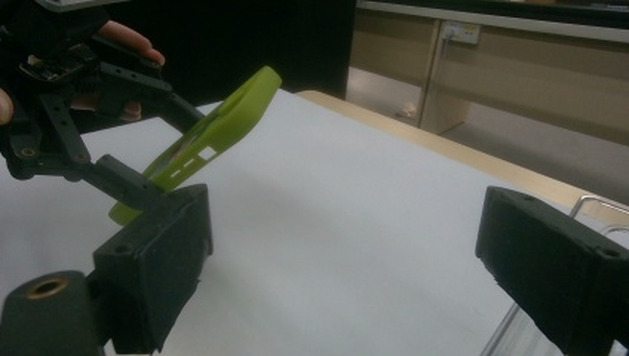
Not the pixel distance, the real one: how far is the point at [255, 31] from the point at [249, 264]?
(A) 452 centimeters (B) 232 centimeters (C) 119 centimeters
(C)
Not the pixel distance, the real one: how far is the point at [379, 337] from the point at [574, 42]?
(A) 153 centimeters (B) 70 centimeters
(A)
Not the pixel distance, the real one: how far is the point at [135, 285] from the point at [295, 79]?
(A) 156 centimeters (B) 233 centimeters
(A)
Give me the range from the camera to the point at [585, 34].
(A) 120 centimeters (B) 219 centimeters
(A)
